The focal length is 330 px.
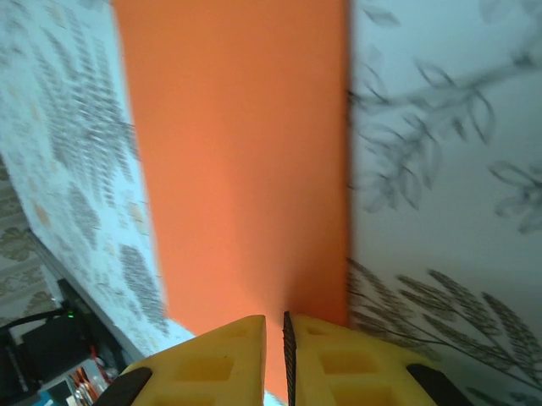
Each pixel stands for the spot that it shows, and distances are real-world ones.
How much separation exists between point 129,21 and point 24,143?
292mm

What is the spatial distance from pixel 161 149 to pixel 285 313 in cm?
7.7

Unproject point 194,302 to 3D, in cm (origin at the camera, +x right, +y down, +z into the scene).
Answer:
(-3.7, 4.7, 15.4)

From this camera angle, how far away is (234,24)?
0.08 m

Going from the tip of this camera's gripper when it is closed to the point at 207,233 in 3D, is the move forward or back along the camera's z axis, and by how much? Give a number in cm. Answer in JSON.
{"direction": "forward", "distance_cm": 3.2}

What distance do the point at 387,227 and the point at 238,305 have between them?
0.08 m

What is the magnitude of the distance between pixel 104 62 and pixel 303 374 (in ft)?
0.45

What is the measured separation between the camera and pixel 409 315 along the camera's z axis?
71 mm

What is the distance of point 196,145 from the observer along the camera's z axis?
0.11m

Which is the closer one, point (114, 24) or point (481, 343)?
point (481, 343)

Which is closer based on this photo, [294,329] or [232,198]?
[294,329]

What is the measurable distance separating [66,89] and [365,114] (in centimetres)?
18.1

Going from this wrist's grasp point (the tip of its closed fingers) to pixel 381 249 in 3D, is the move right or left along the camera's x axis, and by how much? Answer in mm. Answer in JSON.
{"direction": "right", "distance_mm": 22}

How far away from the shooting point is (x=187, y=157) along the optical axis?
11.6 cm

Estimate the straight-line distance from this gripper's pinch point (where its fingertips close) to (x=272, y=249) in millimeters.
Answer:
23

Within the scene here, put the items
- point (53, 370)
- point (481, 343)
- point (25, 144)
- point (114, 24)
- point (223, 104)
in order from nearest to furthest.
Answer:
point (481, 343) → point (223, 104) → point (114, 24) → point (25, 144) → point (53, 370)

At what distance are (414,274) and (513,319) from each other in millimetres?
17

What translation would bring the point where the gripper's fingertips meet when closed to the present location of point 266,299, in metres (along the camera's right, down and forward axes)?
(-0.004, -0.003, 0.020)

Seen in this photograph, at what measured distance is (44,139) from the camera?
0.26 metres

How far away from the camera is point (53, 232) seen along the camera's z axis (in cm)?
38.3

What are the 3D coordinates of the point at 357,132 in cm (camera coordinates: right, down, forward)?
(1.6, -1.4, 6.4)

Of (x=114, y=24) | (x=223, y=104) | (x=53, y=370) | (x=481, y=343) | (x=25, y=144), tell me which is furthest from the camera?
(x=53, y=370)

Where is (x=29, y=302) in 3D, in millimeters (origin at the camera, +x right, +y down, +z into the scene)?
(-473, 193, 633)

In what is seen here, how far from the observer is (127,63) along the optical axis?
0.12m

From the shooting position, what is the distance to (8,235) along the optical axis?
0.59m

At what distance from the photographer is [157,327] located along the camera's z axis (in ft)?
0.70

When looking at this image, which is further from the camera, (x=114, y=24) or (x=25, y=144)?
(x=25, y=144)
